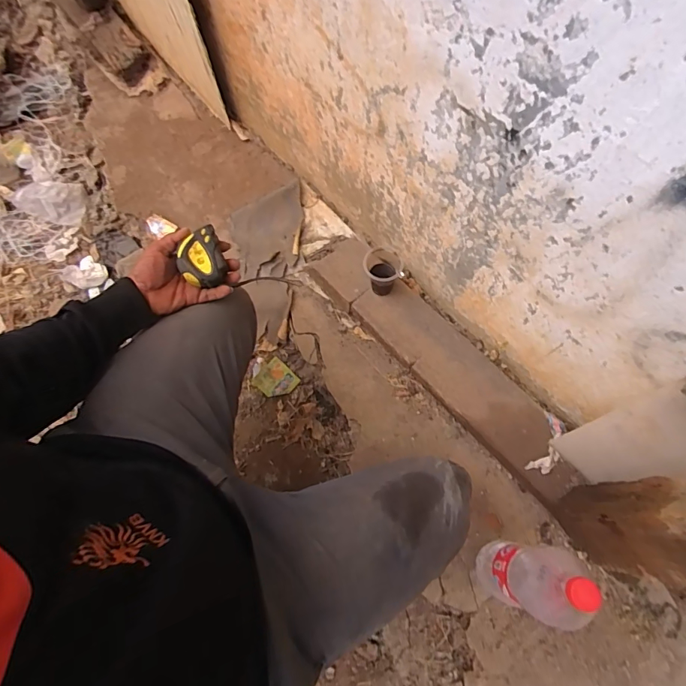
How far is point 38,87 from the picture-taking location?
4.325ft

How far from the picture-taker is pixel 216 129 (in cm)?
111.3

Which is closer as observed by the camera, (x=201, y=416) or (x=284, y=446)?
(x=201, y=416)

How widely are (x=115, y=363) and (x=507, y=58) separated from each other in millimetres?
575

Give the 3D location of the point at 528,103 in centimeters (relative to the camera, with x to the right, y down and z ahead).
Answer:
(18.9, -24.5, 42.7)

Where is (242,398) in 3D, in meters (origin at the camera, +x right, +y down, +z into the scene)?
(-0.219, 0.120, 0.908)

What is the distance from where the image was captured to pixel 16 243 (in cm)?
111.9

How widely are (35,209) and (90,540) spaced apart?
1194mm

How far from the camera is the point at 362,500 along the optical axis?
1.831 ft

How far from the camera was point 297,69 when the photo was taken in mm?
736

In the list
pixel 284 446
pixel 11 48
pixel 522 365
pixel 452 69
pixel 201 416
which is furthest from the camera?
pixel 11 48

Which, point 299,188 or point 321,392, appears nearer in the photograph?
point 321,392

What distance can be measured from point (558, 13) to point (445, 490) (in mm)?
536

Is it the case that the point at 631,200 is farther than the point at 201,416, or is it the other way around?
the point at 201,416

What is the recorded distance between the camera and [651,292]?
458 millimetres

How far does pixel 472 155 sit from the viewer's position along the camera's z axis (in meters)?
0.53

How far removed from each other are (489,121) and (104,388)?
56.7 centimetres

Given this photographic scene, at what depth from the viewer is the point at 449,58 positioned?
0.47 m

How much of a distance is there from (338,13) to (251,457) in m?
0.77

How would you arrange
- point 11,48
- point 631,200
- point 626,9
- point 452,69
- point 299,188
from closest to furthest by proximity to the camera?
point 626,9
point 631,200
point 452,69
point 299,188
point 11,48

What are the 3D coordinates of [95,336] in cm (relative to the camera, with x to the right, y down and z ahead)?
(-31.8, -0.8, 53.8)

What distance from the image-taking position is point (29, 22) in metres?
1.42

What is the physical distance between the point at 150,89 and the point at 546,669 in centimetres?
162.0
